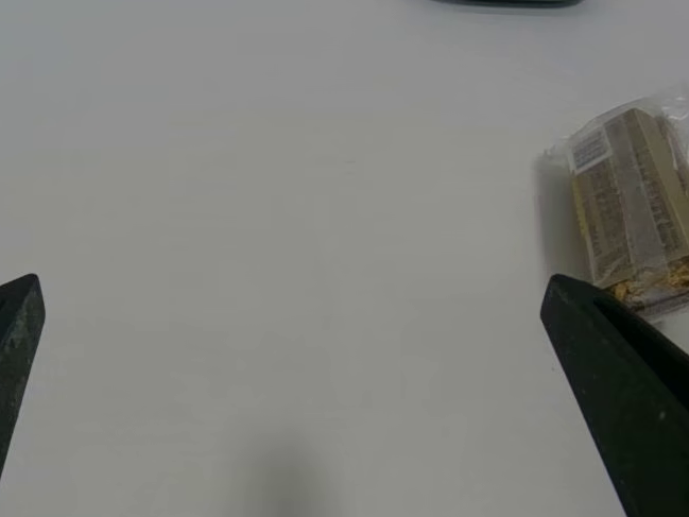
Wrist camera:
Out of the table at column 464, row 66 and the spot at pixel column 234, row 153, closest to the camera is the spot at pixel column 234, row 153.
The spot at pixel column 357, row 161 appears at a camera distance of 13 inches.
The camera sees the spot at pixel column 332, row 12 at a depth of 18 inches.
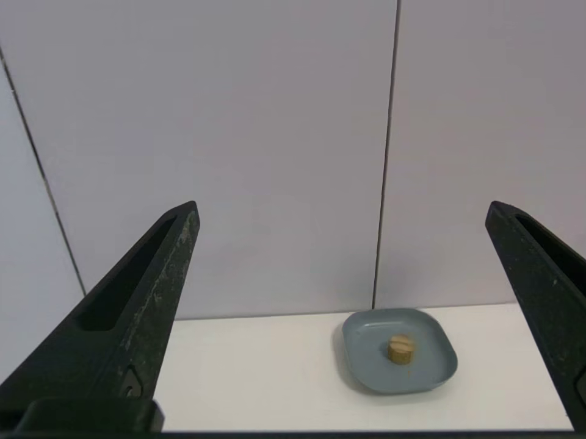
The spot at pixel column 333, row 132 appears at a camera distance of 18 inches.
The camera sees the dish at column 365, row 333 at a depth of 21 inches.
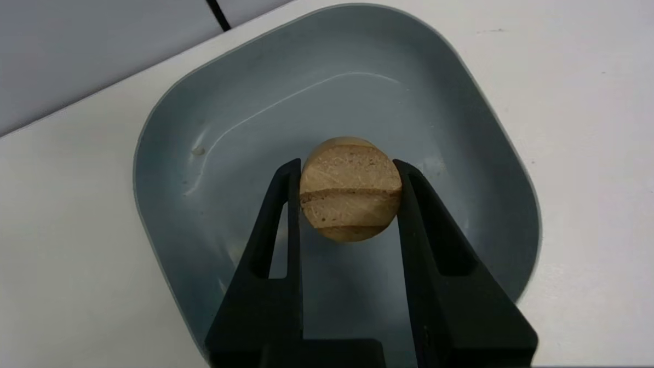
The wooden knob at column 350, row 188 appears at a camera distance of 4 inches.
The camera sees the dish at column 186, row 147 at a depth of 6 inches.
